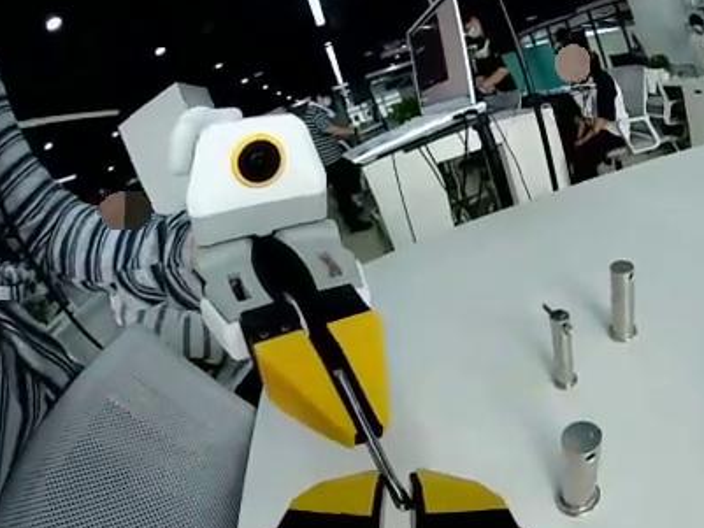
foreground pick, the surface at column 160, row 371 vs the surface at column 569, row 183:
The surface at column 160, row 371.
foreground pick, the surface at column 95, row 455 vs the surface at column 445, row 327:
The surface at column 95, row 455.
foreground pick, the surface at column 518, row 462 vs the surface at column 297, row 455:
The surface at column 518, row 462.
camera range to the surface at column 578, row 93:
75 in.
